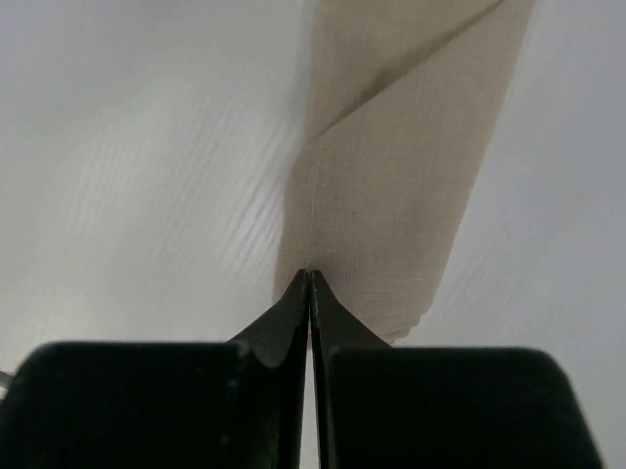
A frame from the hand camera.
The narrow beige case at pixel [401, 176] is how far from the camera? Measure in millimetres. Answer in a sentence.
The depth is 171 mm.
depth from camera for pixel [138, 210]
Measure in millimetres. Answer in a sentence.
I'd say 184 mm.
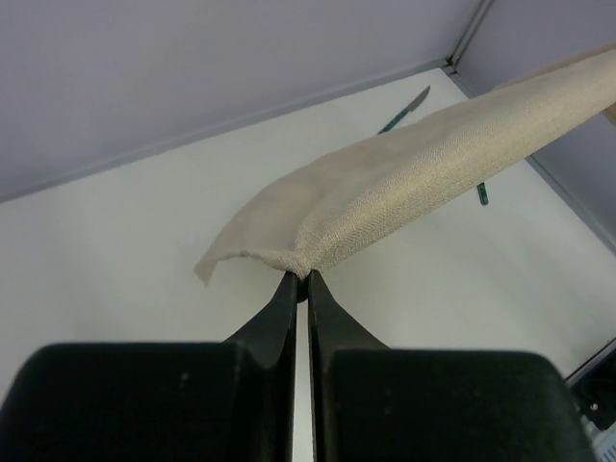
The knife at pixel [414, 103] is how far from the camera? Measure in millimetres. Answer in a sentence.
The depth is 881 mm.
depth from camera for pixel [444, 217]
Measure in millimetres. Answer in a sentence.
I'd say 747 mm.
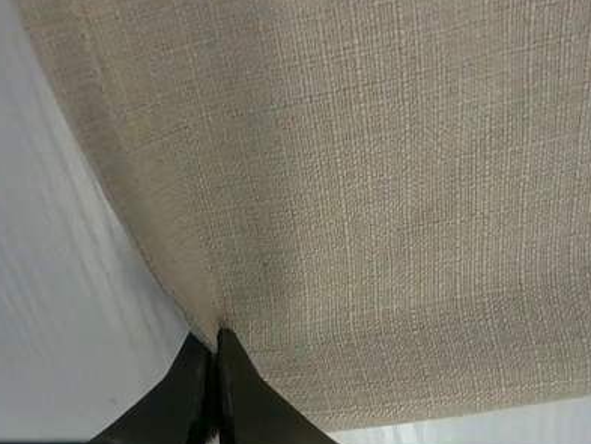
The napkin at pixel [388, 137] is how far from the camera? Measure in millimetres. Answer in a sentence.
The depth is 130 mm.
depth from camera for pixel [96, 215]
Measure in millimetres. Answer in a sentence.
I'd say 131 mm.
